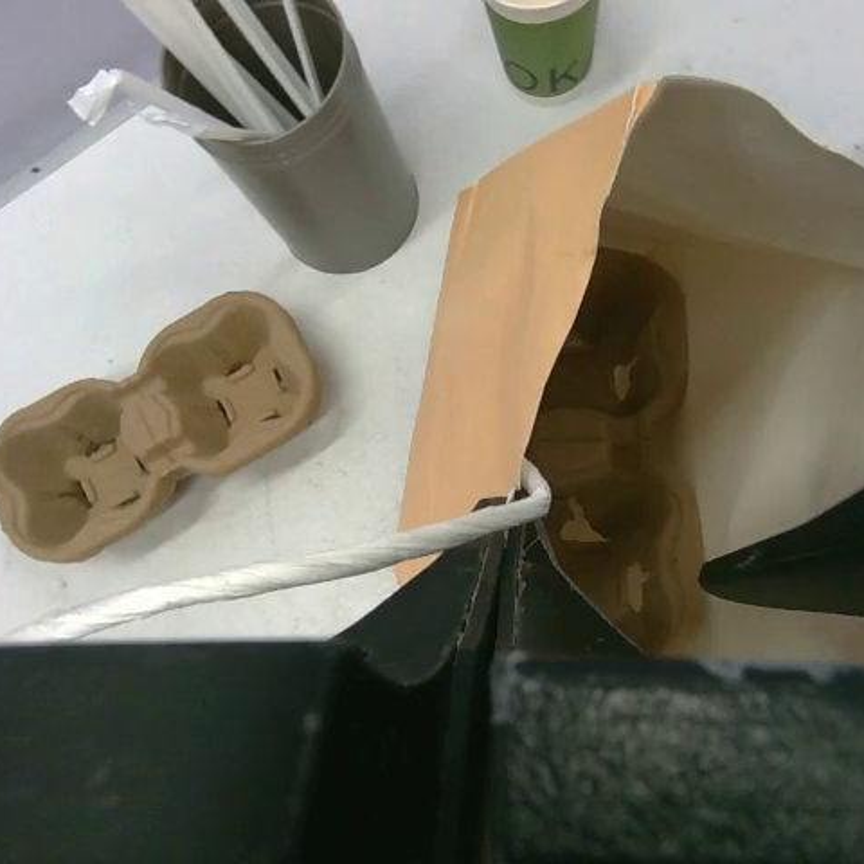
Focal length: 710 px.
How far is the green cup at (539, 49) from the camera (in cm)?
48.3
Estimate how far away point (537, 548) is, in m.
0.115
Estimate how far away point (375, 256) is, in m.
0.497
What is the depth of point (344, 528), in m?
0.471
